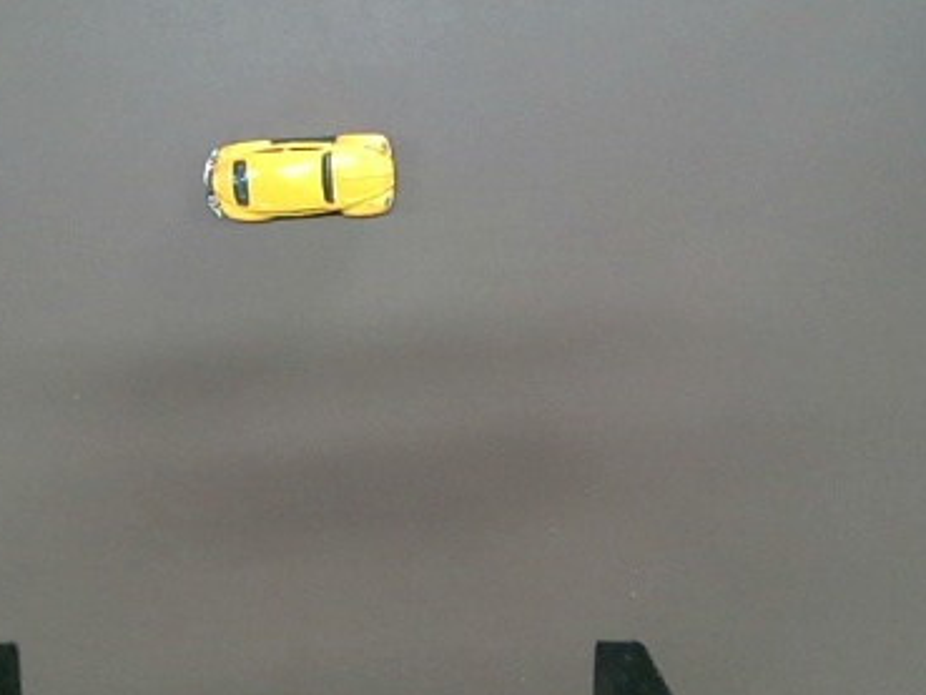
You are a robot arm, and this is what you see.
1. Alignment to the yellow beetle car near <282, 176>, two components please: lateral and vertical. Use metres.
0.041 left, 0.092 up
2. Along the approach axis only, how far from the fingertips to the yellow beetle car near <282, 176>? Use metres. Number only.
0.400
